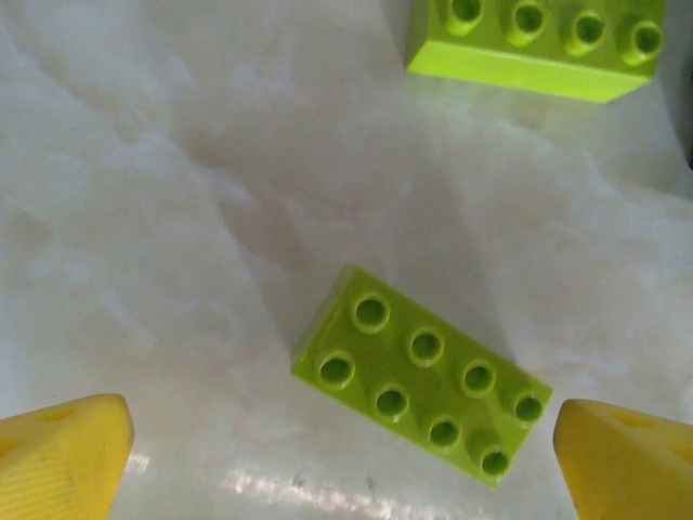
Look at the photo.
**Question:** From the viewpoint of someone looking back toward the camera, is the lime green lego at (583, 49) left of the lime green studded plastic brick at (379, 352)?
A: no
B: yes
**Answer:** B: yes

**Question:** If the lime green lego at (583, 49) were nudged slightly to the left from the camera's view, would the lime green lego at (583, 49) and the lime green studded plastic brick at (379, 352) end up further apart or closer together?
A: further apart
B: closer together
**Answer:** B: closer together

